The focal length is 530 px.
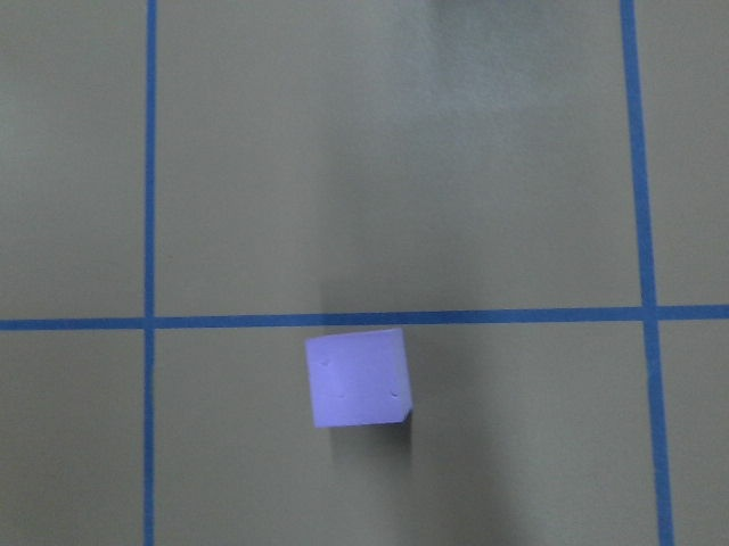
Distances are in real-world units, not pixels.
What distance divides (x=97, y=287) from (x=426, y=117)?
1.175 feet

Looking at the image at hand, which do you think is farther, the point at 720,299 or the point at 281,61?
the point at 281,61

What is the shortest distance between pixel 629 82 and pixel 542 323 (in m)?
0.20

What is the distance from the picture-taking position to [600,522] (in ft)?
1.31

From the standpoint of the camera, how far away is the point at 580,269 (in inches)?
16.40

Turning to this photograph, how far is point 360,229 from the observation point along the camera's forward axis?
0.46 metres

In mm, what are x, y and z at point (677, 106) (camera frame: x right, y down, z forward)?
(244, -129, 409)

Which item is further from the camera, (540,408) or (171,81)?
(171,81)

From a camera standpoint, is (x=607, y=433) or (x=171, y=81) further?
(x=171, y=81)

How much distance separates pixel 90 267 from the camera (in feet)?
1.72

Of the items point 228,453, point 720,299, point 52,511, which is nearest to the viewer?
point 720,299

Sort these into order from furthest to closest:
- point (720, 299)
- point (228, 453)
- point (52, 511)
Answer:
1. point (52, 511)
2. point (228, 453)
3. point (720, 299)

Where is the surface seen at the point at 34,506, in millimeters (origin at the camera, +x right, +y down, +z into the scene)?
(-329, 235, 520)

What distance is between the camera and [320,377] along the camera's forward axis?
14.68 inches

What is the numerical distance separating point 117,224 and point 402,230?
0.29 meters

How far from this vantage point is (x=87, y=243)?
528 millimetres

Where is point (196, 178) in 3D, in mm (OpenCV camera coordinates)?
(-161, -89, 504)

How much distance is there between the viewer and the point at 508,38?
0.44m

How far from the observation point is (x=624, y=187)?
0.41 metres

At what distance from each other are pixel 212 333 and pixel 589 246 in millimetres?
336

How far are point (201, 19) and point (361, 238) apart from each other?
275 millimetres

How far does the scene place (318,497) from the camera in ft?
1.49

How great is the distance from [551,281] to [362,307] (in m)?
0.16
